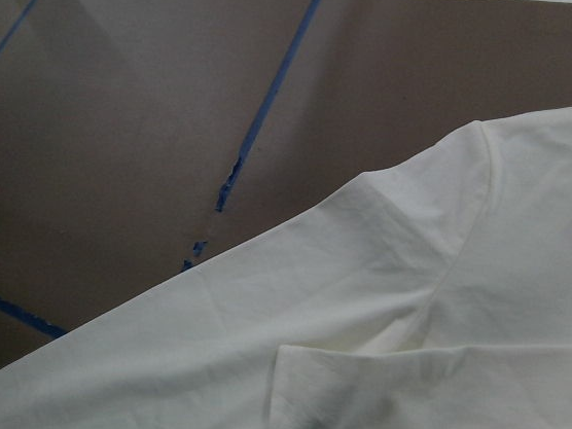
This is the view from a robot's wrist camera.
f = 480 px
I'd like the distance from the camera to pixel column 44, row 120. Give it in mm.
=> 519
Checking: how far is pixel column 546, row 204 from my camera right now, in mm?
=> 336
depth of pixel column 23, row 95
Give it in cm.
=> 54.8
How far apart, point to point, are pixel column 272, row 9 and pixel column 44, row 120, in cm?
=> 27.5
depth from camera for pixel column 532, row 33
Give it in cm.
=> 39.7
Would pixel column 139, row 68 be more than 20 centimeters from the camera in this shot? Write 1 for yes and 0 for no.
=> 1
